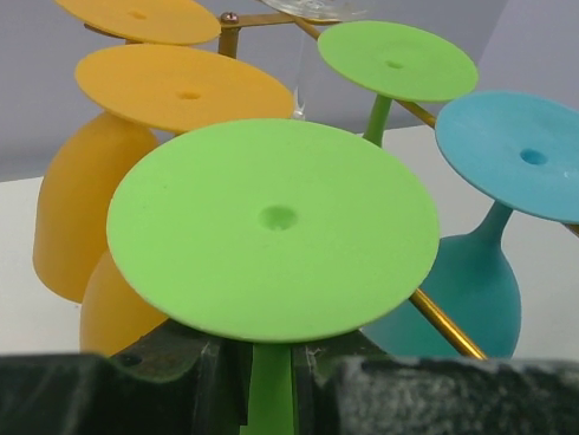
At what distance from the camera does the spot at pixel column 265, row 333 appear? 8.6 centimetres
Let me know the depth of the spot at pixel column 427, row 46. 22.7 centimetres
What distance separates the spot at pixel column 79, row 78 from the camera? 14.6 centimetres
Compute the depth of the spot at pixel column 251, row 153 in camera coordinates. 12.1 centimetres
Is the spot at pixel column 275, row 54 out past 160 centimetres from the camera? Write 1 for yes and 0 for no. 0
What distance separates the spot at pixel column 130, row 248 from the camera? 9.6 centimetres
